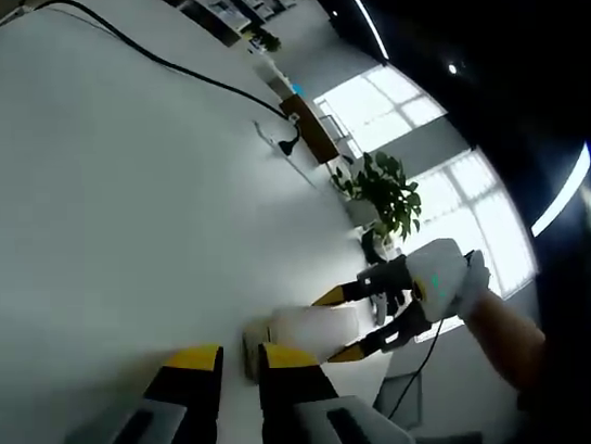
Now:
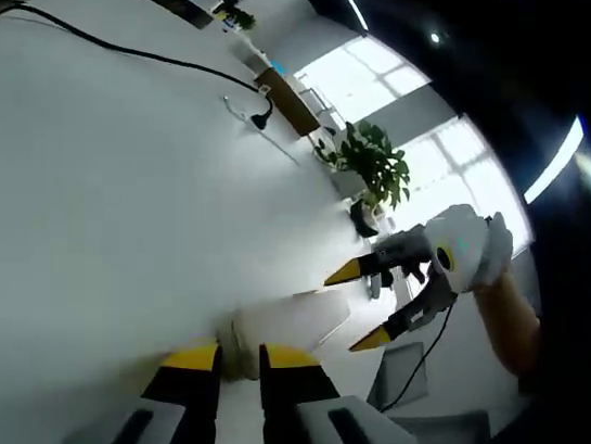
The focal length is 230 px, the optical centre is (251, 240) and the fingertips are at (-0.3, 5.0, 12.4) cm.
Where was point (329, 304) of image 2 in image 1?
[339, 322]
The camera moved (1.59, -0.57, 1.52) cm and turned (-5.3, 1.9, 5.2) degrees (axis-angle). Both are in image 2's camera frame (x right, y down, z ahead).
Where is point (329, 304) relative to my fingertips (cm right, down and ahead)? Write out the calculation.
Match in image 1: (339, 322)
Lens distortion: too large to triangulate
Depth by eye: about 27.3 cm
Right of the camera: about 9.9 cm
Down from the camera: about 8.2 cm
Offset = (right, down, depth) - fingertips = (9.9, 8.2, 27.3) - (-0.3, 5.0, 12.4) = (10.2, 3.2, 14.9) cm
Is that point where the fingertips would close? no
